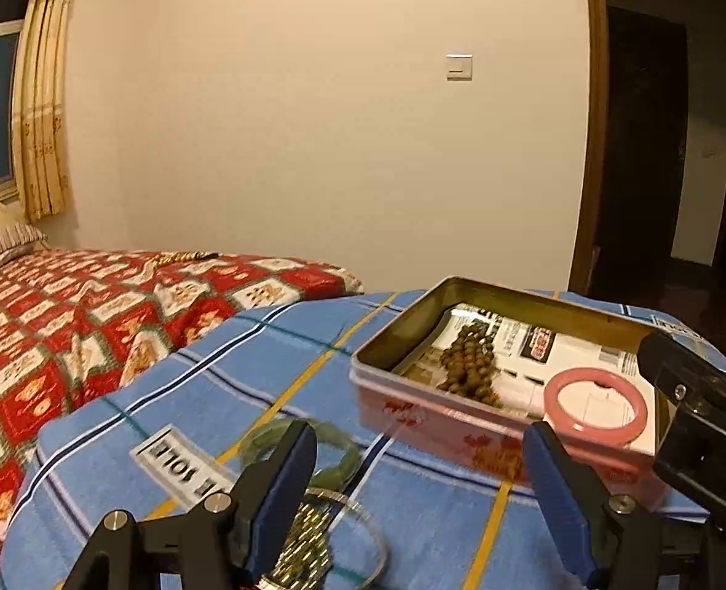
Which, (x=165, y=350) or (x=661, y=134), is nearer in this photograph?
(x=165, y=350)

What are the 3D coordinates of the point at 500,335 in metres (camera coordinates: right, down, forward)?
(0.112, 0.032, 0.296)

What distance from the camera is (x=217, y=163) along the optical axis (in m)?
1.57

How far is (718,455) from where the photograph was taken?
0.05 meters

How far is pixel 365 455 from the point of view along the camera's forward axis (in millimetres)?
203

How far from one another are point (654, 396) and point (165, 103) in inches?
83.74

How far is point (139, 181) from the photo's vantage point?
1.83 meters

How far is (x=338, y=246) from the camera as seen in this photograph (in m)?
1.49

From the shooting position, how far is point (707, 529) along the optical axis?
4.6cm

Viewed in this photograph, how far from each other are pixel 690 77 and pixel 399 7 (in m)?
2.29

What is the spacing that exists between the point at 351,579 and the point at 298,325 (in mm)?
224

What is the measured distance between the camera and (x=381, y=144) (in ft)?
4.17

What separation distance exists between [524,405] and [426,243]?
1.16 metres

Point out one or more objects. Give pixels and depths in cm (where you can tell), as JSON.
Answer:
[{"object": "red patterned cover", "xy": [45, 336]}, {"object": "pink tin box", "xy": [451, 439], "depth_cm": 18.6}, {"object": "gold chain", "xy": [303, 545]}, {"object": "silver bangle", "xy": [365, 563]}, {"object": "brown bead string", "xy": [473, 364]}, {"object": "pink bangle", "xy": [597, 402]}]

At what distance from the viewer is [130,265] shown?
648 mm

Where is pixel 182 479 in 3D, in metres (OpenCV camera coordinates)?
(-0.108, 0.101, 0.181)

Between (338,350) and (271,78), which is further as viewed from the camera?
(271,78)

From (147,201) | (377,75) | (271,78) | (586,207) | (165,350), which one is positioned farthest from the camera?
(147,201)
